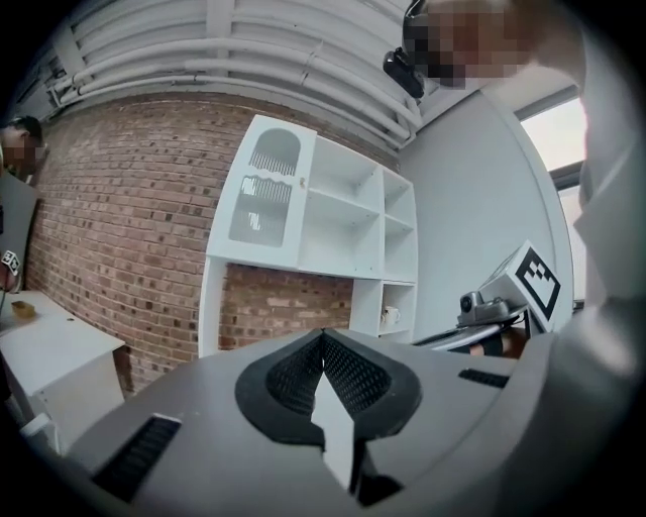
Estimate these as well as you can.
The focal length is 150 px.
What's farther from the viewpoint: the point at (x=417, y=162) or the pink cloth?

The camera can't see the pink cloth from here.

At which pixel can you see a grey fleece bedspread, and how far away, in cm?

I don't see the grey fleece bedspread anywhere in the frame.

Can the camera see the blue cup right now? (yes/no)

no

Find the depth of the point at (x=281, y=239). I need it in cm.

approx. 50.3 centimeters

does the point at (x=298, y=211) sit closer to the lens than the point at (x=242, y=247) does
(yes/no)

no

